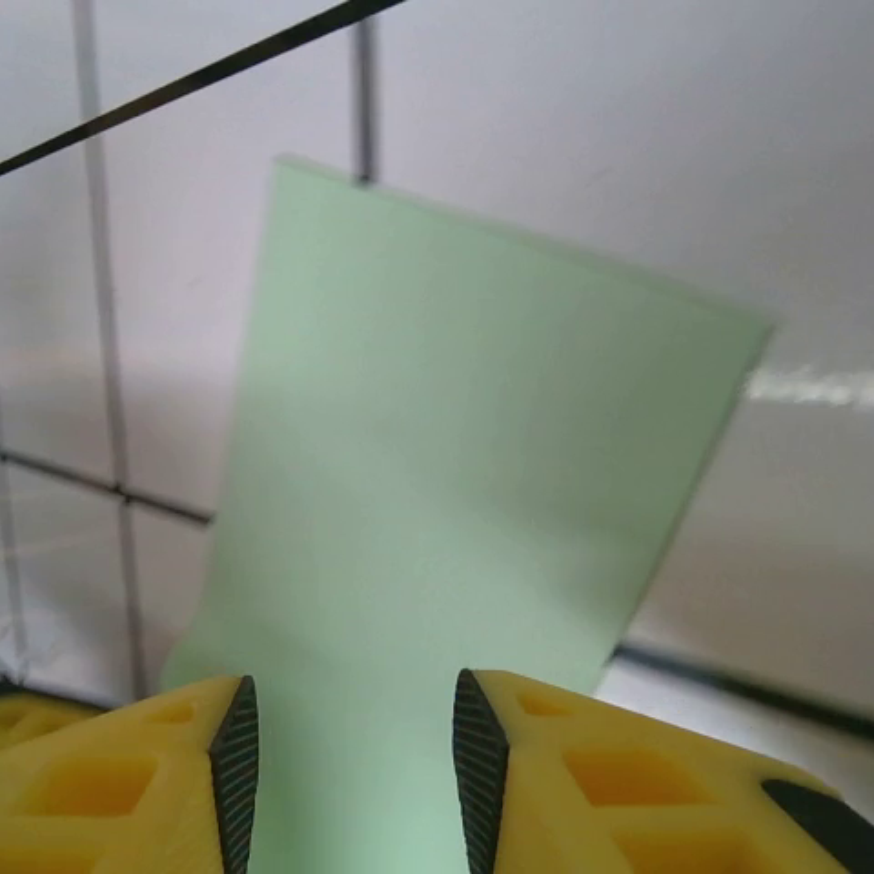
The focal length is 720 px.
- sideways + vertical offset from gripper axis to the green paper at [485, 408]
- It's 0.021 meters right and 0.026 meters up in the gripper's frame.
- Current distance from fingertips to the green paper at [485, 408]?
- About 0.050 meters straight-line.
